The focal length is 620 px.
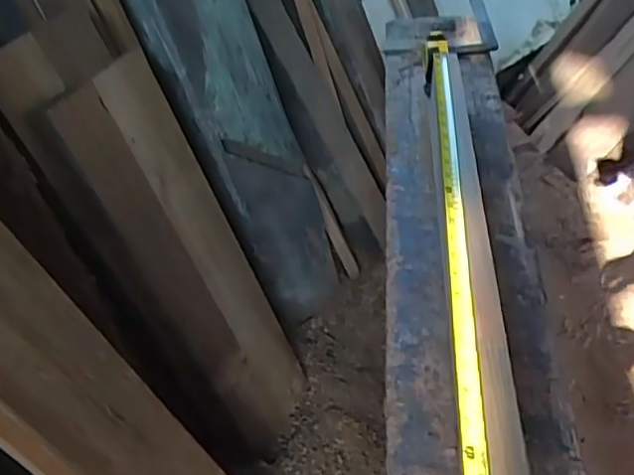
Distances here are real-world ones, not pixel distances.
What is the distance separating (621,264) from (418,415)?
3.851 feet

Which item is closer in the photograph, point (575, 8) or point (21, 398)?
point (21, 398)

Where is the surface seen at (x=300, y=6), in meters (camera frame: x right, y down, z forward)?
(-0.032, -0.452, 1.213)

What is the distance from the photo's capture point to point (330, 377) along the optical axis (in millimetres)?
1218

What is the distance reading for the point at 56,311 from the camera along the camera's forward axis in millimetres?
619

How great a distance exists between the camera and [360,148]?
141.3 centimetres

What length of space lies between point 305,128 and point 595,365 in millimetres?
806

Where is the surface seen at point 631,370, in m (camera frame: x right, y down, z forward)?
(0.679, 0.286, 1.338)

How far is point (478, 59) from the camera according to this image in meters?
1.100

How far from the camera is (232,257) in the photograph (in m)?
0.999

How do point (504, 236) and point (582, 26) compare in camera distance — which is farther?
point (582, 26)

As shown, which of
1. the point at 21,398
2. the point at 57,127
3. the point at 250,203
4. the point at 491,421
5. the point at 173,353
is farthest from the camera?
the point at 250,203

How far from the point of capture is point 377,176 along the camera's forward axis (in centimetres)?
145.6

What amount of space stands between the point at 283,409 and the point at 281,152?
48.0 cm

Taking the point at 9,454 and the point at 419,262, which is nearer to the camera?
the point at 9,454

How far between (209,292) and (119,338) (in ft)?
0.524

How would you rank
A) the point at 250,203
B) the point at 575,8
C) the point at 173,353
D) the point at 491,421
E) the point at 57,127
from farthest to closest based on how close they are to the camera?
the point at 575,8 → the point at 250,203 → the point at 173,353 → the point at 57,127 → the point at 491,421

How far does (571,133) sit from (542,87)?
0.943 feet

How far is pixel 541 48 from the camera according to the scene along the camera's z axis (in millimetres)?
2030

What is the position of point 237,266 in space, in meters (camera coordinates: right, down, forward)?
(-0.129, 0.048, 1.016)

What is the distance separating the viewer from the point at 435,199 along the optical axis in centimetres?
83.5

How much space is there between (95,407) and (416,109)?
61.9 cm

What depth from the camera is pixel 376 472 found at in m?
1.047
